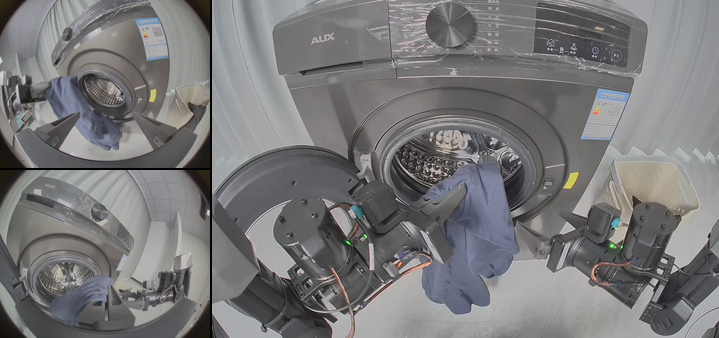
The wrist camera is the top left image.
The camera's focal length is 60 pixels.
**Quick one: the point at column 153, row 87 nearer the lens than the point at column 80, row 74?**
yes

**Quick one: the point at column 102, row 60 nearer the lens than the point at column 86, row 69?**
yes

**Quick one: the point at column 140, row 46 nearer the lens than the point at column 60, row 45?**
yes

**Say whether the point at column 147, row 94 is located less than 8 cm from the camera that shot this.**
no

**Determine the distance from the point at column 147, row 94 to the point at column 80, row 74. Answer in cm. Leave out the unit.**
28.5

